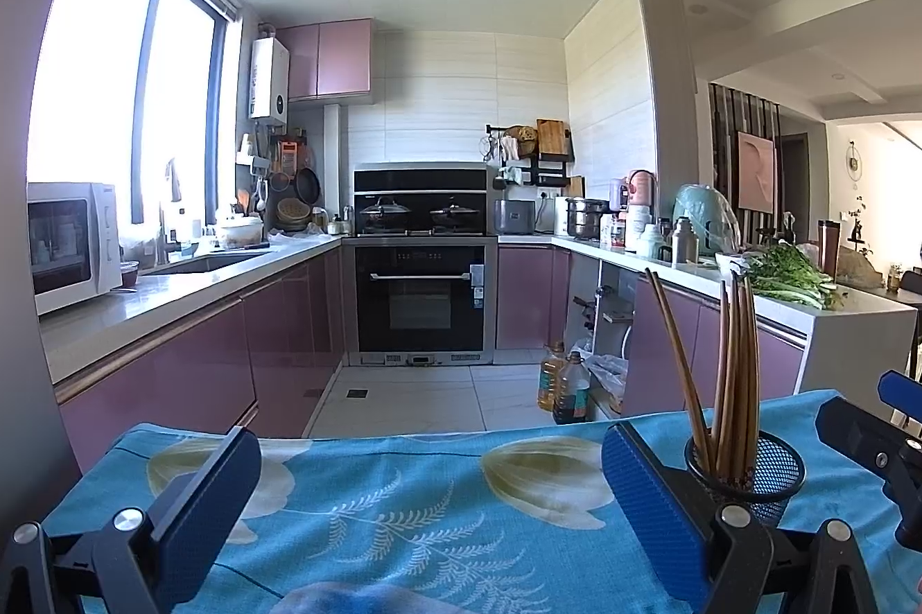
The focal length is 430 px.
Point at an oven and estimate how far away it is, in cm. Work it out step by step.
Location: (419, 296)
Opposite edges: (347, 300), (495, 300)
Span in pixels = 495 - 347 = 148 px
Actual span ~ 87.7 cm
Distance = focal length * actual span / span in pixels = 430 * 87.7 / 148 = 254.8 cm
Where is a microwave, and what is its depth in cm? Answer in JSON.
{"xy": [73, 217], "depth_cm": 61.3}
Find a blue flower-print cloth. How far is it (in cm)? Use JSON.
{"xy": [400, 597], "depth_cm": 23.3}
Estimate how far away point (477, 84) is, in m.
2.77
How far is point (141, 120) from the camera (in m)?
1.38
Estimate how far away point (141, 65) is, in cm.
128.6
